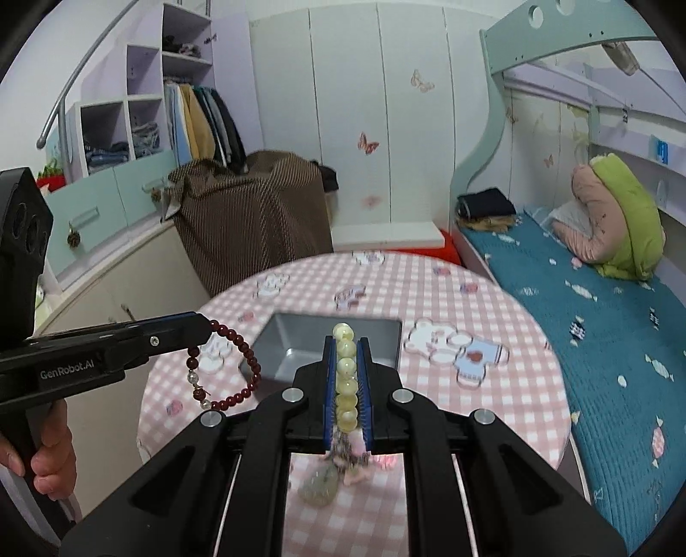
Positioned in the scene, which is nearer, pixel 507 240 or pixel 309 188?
pixel 309 188

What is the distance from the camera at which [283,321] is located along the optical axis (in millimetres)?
301

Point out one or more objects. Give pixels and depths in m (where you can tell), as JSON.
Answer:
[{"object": "grey box", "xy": [296, 343], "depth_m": 0.318}, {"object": "dark red bracelet", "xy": [227, 369]}, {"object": "table", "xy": [492, 399], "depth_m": 0.228}]

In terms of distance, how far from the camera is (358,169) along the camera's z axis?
146.9cm

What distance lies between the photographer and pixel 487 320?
334 millimetres

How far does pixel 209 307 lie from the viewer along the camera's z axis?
44.3cm

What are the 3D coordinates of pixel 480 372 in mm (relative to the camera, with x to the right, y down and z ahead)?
(159, 108, 262)

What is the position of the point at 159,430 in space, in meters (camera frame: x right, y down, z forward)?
(-0.218, 0.181, 0.220)

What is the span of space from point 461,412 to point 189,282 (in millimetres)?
1098

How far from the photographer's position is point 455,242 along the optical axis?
1.459 metres

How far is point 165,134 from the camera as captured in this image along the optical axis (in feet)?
2.857

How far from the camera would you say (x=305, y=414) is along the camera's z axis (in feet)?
0.237

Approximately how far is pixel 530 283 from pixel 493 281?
160mm

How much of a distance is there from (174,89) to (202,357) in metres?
1.244

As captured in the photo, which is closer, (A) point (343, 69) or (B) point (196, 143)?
(B) point (196, 143)

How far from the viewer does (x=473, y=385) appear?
9.82 inches

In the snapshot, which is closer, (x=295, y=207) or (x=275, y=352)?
(x=275, y=352)

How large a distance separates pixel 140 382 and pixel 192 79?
1.685m
